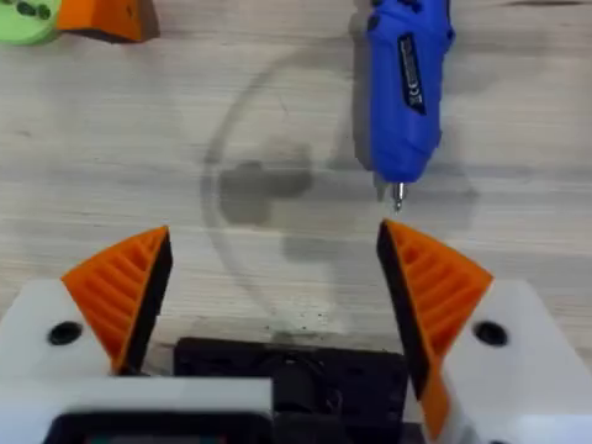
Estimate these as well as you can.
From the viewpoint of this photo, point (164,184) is 351 mm away.
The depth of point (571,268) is 374 mm.
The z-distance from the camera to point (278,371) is 367 mm.
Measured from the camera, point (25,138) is 339 mm away.
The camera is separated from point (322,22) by 320 mm.
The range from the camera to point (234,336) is 390 mm.
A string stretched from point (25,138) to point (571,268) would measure 444 mm.
